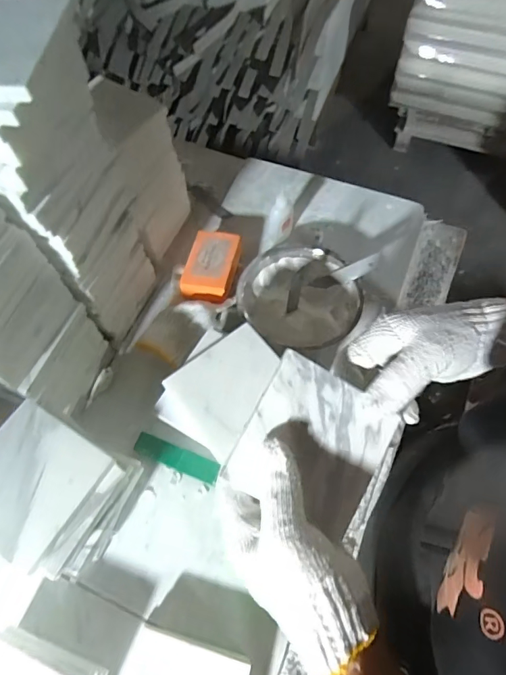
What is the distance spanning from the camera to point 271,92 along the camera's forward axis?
146.8cm

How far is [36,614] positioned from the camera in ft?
1.347

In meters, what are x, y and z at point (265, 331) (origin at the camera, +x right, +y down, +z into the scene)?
(0.015, -0.008, 0.510)

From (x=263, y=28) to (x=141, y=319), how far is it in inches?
53.28

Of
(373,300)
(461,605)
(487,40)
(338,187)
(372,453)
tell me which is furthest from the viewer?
(487,40)

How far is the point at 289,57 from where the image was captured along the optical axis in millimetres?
1451

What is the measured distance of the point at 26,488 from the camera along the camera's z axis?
34.4cm

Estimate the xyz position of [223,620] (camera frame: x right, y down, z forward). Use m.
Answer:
(-0.027, 0.266, 0.410)

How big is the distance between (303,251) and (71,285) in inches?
11.19

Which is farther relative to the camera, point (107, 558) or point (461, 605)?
point (107, 558)

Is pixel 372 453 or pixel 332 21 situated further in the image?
pixel 332 21

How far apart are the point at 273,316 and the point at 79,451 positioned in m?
0.262

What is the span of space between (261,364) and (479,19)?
5.268 feet

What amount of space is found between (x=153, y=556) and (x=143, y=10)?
5.492 ft

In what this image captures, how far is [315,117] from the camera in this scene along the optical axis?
168.1 centimetres

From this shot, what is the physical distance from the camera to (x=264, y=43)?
4.774 feet

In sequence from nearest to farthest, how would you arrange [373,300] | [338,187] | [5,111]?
1. [5,111]
2. [373,300]
3. [338,187]

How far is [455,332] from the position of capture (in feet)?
0.997

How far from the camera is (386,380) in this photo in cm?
30.4

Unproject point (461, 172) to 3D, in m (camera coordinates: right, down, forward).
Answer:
(0.855, -0.677, 1.771)

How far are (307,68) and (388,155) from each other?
0.536 meters

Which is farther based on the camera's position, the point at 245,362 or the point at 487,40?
the point at 487,40

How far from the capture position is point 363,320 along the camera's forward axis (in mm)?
539
